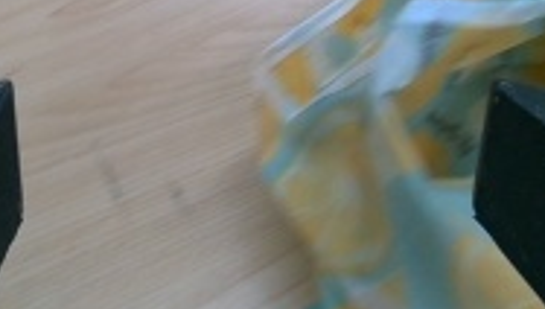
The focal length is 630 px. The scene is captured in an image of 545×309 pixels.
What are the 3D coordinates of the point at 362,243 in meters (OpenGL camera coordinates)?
(0.026, -0.026, -0.200)

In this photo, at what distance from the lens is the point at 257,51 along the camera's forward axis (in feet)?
0.939

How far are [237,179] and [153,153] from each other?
0.036 m

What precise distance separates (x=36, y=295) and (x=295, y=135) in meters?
0.107

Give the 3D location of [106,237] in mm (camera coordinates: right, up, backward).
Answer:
(-62, -31, -234)

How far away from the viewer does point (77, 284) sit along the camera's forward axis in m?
0.224

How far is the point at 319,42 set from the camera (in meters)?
0.233

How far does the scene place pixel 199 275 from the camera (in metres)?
0.228

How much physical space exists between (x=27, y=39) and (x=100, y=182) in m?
0.090

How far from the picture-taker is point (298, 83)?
0.228 metres

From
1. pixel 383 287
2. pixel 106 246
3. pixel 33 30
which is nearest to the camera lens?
pixel 383 287

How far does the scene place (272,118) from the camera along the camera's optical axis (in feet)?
0.730

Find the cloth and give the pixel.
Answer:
[424,170]

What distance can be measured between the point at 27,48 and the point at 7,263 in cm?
10.7

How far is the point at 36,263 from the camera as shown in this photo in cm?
22.7

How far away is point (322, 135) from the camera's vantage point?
210 mm

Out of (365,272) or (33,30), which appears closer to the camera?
(365,272)

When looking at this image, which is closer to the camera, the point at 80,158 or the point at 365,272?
the point at 365,272
